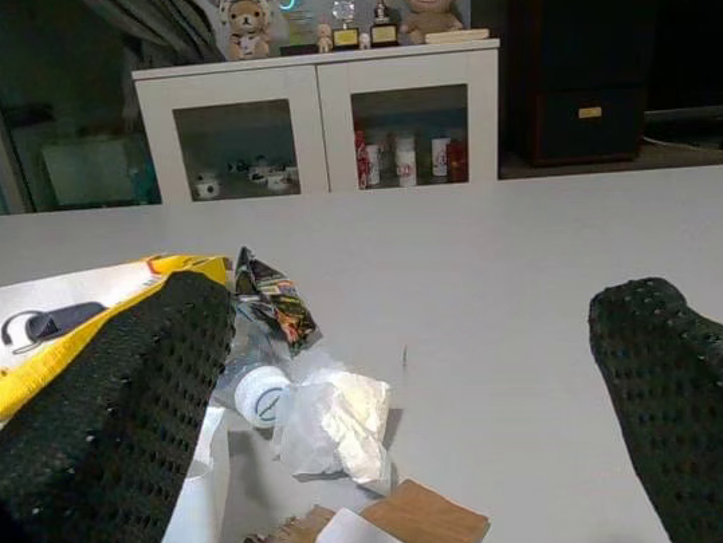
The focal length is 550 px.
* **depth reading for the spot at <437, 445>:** 271 millimeters.
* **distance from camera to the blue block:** Not visible.
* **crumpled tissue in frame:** Yes.
